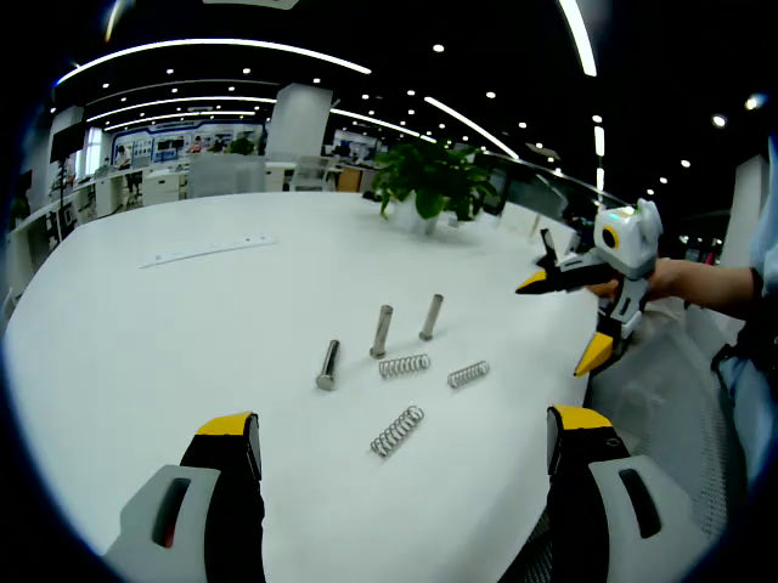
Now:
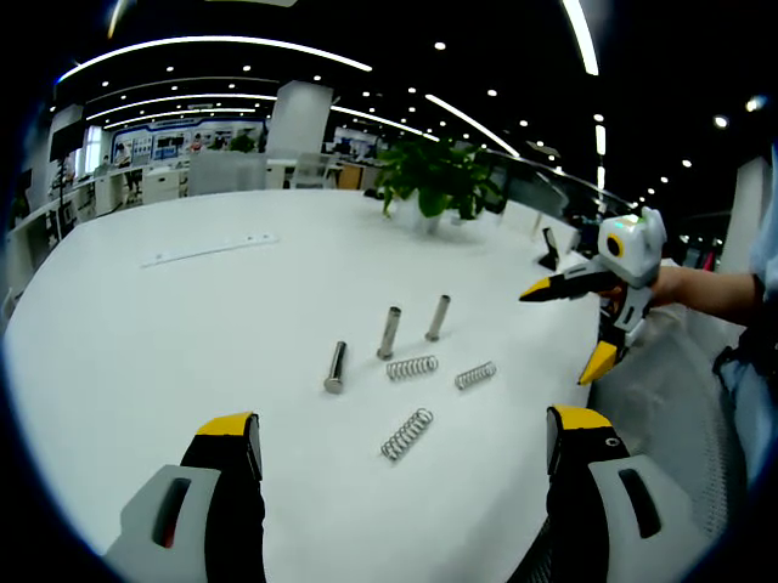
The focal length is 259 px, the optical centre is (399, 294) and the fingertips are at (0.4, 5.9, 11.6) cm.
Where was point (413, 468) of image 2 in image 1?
[406, 465]
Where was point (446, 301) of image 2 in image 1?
[439, 300]
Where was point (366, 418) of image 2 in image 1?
[357, 415]
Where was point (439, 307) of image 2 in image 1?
[432, 306]
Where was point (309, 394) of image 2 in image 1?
[302, 391]
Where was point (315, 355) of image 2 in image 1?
[308, 353]
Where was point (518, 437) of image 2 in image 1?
[514, 436]
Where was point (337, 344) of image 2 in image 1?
[331, 343]
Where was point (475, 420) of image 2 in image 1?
[468, 418]
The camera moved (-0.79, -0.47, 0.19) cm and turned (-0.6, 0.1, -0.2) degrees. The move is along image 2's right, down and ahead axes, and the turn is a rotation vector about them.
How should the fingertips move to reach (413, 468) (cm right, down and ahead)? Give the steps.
Same point in image 1: (406, 465)
Lens distortion: too large to triangulate
Depth ≈ 16.4 cm
Right of the camera ≈ 1.1 cm
Down from the camera ≈ 13.2 cm
From the fingertips = (right, down, depth) − fingertips = (1.1, 13.2, 16.4) − (0.4, 5.9, 11.6) = (0.7, 7.3, 4.8) cm
Between the fingers? no
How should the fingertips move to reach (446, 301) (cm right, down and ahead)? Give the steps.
Same point in image 1: (439, 300)
Lens distortion: small
Corrected for the turn = (439, 300) rotated by (0.6, -0.1, 0.2) degrees = (439, 297)
Shift in x = 439 − 446 = -7 px, too small to triangulate
Depth ≈ 28.7 cm
Right of the camera ≈ 5.3 cm
Down from the camera ≈ 0.9 cm
From the fingertips = (right, down, depth) − fingertips = (5.3, 0.9, 28.7) − (0.4, 5.9, 11.6) = (4.9, -5.0, 17.1) cm
Between the fingers? no
